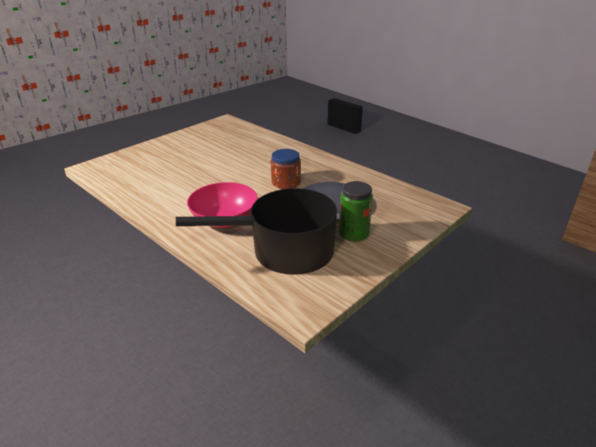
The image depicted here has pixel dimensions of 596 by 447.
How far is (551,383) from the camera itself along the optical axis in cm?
178.3

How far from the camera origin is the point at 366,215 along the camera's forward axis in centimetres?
112.9

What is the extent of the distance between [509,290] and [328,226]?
61.04 inches

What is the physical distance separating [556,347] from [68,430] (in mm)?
1903

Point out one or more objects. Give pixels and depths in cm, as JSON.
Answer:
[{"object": "bowl", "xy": [222, 200], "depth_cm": 130.6}, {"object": "pot", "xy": [285, 219], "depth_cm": 120.6}, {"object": "jar", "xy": [355, 211], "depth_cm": 111.3}]

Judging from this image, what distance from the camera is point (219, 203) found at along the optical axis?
1.303m

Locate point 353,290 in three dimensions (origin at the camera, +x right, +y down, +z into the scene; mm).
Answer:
(121, 145, 1019)

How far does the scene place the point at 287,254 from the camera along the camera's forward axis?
3.385 feet

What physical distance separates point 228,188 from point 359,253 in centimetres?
42.3

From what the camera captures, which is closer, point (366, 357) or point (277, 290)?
point (277, 290)

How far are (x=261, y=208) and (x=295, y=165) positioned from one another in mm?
266

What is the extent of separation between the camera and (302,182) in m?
1.427

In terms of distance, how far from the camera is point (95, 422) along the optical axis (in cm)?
166.5

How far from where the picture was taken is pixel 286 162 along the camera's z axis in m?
1.343

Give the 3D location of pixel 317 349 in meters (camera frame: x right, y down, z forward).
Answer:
(0.082, 0.522, 1.931)

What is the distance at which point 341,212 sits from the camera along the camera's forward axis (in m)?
1.145

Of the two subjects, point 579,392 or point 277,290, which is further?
point 579,392

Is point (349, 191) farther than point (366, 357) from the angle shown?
No
